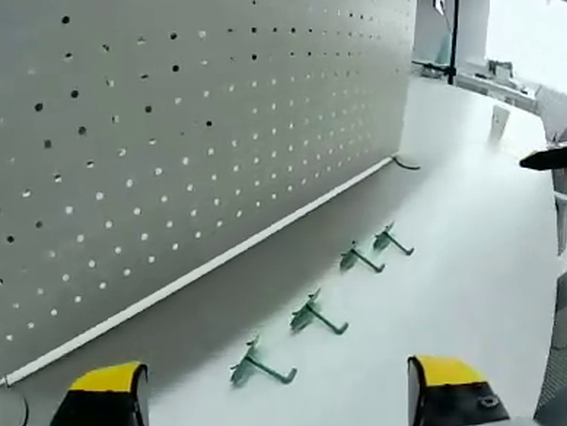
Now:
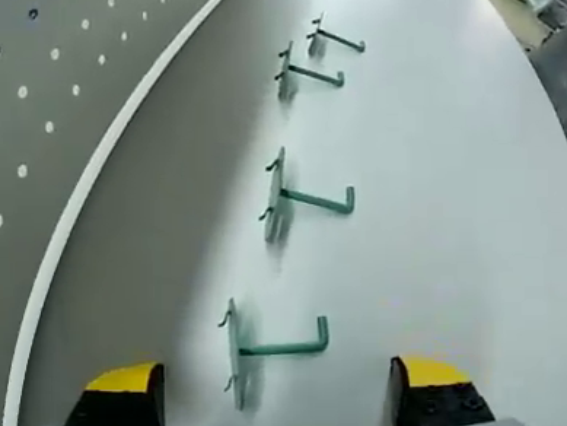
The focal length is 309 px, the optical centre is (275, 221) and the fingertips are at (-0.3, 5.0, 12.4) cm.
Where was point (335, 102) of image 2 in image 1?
[370, 280]
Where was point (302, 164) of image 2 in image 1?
[329, 303]
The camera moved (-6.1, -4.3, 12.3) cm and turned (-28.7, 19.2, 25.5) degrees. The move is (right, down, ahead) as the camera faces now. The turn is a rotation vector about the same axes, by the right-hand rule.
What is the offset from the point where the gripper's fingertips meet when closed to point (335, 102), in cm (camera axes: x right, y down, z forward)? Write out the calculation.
Same point in image 1: (370, 280)
Lens distortion: small
With the camera's turn undone = (370, 280) rotated by (28.7, -19.2, -25.5) degrees = (248, 101)
Disparity in x = 248 - 335 = -87 px
Pixels from centre = 248 - 275 = -27 px
Depth = (focal length * move right - pixels from centre * move ahead) / disparity = (309 * (-6.1) - (-27) * 12.3) / (-87) = (-1884.9 - (-332.1)) / (-87) = -1552.8 / (-87) = 17.8 cm
Right of the camera: about 3.7 cm
Down from the camera: about -7.3 cm
From the fingertips = (right, down, depth) - fingertips = (3.7, -7.3, 17.8) - (-0.3, 5.0, 12.4) = (4.0, -12.3, 5.4) cm
Between the fingers? no
